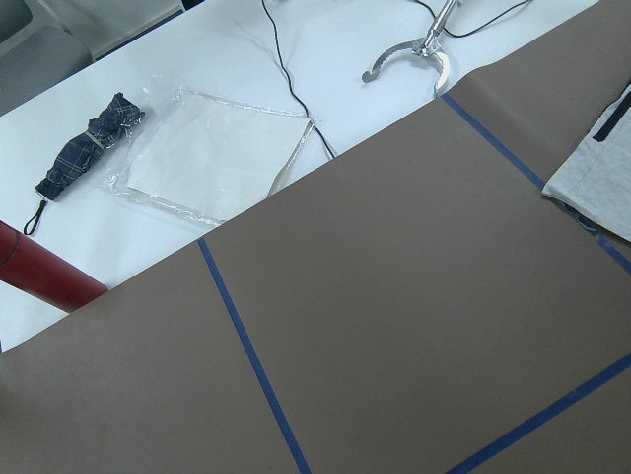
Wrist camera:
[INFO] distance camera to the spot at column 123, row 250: 78.9cm
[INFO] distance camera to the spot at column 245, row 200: 77.8cm
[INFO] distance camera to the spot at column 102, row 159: 90.8cm
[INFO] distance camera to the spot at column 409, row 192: 59.6cm
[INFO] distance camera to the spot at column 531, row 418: 44.3cm
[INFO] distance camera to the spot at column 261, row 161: 81.2cm
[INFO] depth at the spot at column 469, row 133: 61.7cm
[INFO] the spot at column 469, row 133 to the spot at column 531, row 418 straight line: 36.0cm
